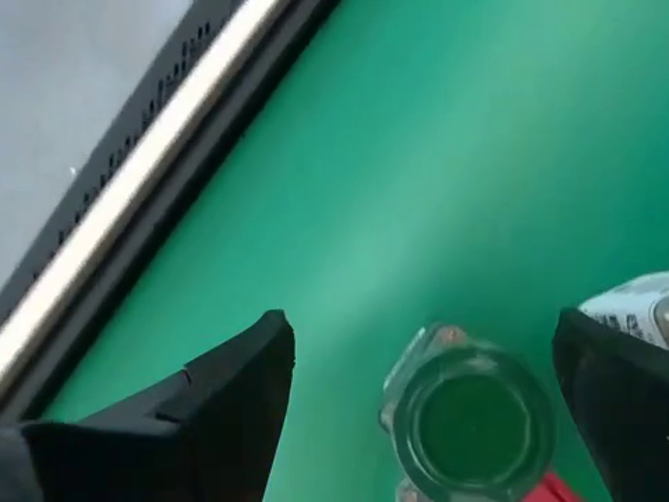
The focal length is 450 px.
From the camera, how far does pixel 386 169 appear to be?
9.55 inches

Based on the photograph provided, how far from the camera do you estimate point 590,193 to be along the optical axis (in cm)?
22.5

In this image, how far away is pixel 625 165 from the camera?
224 mm

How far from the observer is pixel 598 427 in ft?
0.269

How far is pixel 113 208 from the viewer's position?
0.246 metres

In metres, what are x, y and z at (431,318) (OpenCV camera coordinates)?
(0.050, 0.035, 0.228)

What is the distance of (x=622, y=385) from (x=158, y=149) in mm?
235

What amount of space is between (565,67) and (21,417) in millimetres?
335

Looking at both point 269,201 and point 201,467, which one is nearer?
point 201,467

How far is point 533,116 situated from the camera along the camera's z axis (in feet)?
0.771

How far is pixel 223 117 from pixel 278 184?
0.044m

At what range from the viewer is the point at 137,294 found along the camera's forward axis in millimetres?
251

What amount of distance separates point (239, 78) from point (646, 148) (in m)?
0.220

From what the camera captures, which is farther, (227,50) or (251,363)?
(227,50)

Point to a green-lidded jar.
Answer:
[467, 417]

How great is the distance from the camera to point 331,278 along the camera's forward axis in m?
0.238

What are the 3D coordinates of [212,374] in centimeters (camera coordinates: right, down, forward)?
(-1.9, 2.0, 7.4)
